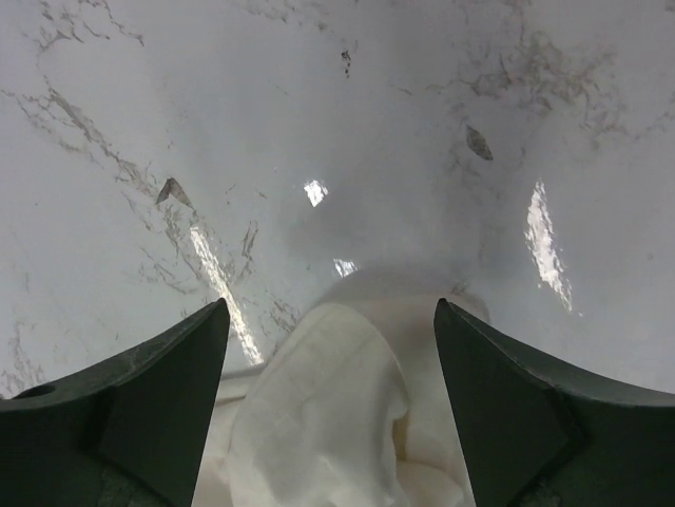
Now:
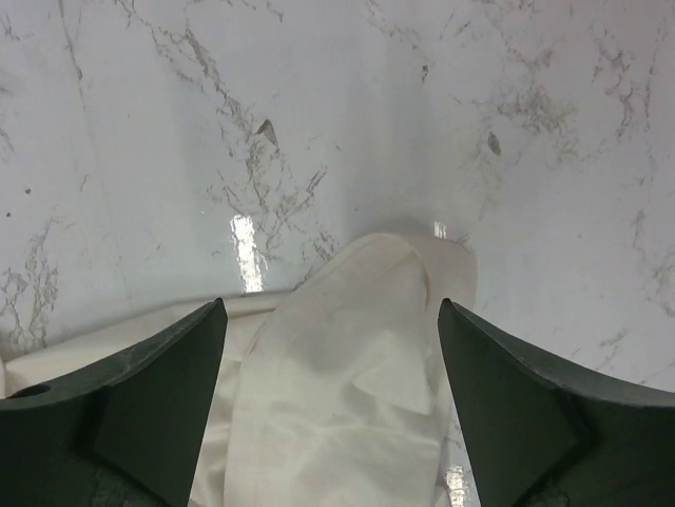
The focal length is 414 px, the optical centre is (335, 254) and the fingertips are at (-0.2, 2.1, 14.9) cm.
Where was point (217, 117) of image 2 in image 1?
[119, 187]
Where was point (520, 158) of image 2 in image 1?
[525, 157]
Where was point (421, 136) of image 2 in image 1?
[366, 156]
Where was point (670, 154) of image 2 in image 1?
out of view
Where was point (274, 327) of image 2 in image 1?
[244, 424]
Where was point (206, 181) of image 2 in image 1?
[133, 261]
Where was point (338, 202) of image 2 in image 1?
[283, 262]
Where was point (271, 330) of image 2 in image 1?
[241, 427]
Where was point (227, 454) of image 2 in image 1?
out of view
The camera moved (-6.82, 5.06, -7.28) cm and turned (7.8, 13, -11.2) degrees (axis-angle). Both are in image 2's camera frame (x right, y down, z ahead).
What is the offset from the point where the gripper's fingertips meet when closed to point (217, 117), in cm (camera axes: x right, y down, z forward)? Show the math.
Same point in image 1: (119, 187)
Lens distortion: small
With the camera's turn undone = (119, 187) rotated by (-7.8, -13, 11.2) degrees = (3, 182)
Parallax in x = 3 - 217 = -214 px
Pixels from centre = 3 - 335 = -332 px
Depth = (focal length * move right - pixels from centre * move ahead) / parallax = (414 * (-6.82) - (-332) * (-7.28)) / (-214) = (-2823.48 - 2416.96) / (-214) = -5240.44 / (-214) = 24.5 cm
Right of the camera = (x - centre x) * depth / focal length = (217 - 335) * 24.5 / 414 = -7.0 cm
Down from the camera = (y - centre y) * depth / focal length = (117 - 254) * 24.5 / 414 = -8.1 cm
Offset = (right, down, depth) - fingertips = (-7.0, -8.1, 24.5) - (-0.2, 2.1, 14.9) = (-6.8, -10.2, 9.6) cm
Between the fingers? no
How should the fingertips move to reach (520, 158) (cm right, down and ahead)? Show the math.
Same point in image 1: (525, 157)
Lens distortion: small
With the camera's turn undone = (525, 157) rotated by (-7.8, -13, 11.2) degrees = (427, 246)
Parallax in x = 427 - 520 = -93 px
Pixels from centre = 427 - 335 = 92 px
Depth = (focal length * move right - pixels from centre * move ahead) / parallax = (414 * (-6.82) - 92 * (-7.28)) / (-93) = (-2823.48 - (-669.76)) / (-93) = -2153.72 / (-93) = 23.2 cm
Right of the camera = (x - centre x) * depth / focal length = (520 - 335) * 23.2 / 414 = 10.4 cm
Down from the camera = (y - centre y) * depth / focal length = (158 - 254) * 23.2 / 414 = -5.4 cm
Offset = (right, down, depth) - fingertips = (10.4, -5.4, 23.2) - (-0.2, 2.1, 14.9) = (10.6, -7.5, 8.3) cm
Between the fingers? no
